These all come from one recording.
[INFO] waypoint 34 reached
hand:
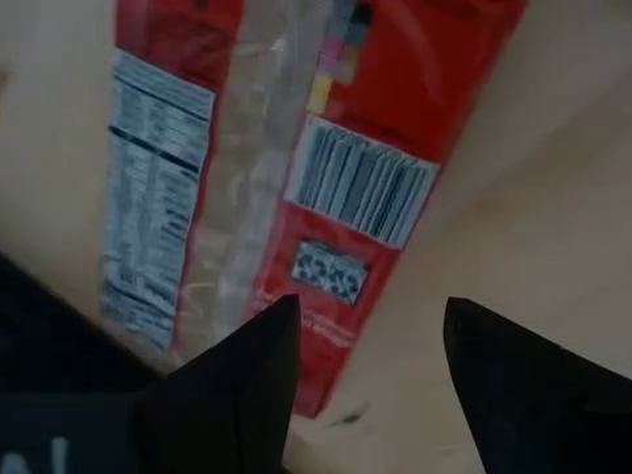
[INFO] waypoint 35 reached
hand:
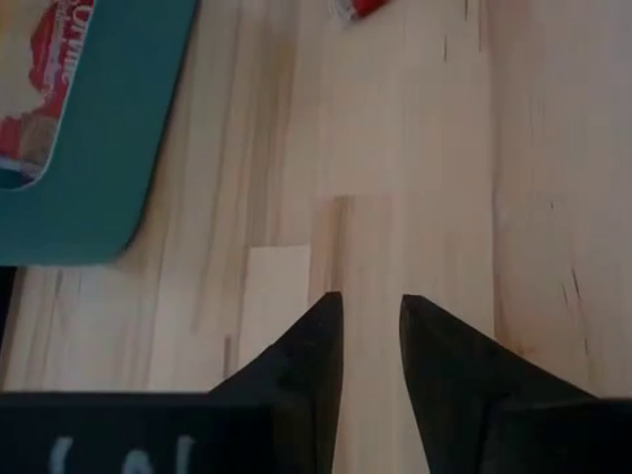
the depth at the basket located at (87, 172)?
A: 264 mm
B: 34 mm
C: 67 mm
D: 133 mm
A
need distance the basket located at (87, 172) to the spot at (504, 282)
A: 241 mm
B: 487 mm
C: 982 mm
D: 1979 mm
A
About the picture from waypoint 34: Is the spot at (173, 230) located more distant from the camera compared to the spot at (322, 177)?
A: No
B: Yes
B
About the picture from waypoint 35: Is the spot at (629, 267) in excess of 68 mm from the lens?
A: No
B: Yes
B
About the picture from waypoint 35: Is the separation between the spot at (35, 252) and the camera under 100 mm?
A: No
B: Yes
A
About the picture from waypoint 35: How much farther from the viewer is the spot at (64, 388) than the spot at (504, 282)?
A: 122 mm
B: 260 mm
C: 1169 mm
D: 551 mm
A
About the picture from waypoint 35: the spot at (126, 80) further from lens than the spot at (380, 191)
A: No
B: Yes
B
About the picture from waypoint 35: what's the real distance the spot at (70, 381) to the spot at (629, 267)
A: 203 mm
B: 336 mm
B
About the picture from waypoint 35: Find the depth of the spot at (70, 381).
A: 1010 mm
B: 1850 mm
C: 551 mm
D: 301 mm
D
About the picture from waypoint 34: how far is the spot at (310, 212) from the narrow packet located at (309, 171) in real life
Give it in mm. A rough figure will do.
12 mm
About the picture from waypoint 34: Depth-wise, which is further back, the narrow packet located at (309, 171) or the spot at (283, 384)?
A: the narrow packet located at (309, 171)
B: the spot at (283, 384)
A
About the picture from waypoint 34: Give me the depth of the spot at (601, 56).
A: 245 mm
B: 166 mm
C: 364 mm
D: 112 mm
D
